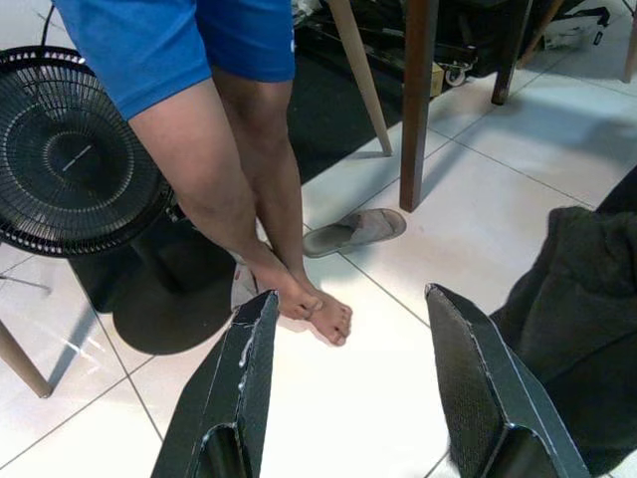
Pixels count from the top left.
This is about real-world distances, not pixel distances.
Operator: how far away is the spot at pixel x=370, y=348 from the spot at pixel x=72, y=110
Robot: 68.1 cm
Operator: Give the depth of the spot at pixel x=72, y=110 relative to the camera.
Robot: 62.4 cm
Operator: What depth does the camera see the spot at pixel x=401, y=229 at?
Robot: 101.5 cm
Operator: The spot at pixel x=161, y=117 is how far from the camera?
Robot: 44.5 cm
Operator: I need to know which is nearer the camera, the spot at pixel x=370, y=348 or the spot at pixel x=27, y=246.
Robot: the spot at pixel x=27, y=246
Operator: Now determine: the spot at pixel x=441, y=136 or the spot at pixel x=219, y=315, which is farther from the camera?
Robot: the spot at pixel x=441, y=136
